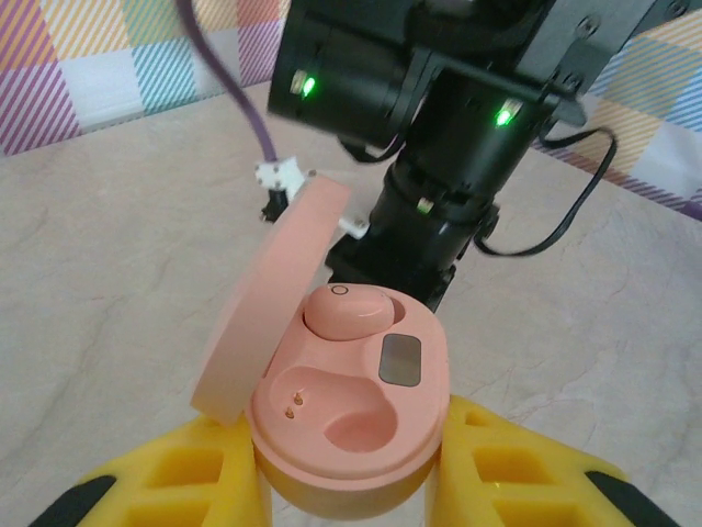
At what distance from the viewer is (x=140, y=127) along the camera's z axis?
55.3 centimetres

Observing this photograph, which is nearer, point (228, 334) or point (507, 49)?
point (228, 334)

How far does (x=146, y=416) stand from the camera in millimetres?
284

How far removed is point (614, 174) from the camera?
0.667 metres

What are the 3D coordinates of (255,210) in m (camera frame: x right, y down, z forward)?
(-0.095, -0.058, 0.458)

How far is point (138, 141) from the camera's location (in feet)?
1.732

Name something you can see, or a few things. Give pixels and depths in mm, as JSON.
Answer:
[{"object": "open charging case", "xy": [422, 422], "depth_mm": 76}]

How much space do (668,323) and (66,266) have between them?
558mm

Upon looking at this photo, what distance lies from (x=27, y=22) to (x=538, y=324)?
59.6cm

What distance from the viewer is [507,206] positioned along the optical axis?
1.720 feet

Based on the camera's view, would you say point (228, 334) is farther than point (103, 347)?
No

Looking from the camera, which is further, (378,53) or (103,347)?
(103,347)

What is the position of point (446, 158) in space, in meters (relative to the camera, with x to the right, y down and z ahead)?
(0.048, -0.050, 0.202)

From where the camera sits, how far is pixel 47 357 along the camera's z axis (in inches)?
12.03

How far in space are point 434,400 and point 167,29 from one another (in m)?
0.641

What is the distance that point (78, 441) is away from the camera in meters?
0.267

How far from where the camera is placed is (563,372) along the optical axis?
35.2 cm

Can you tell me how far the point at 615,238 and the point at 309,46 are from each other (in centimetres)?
47.5
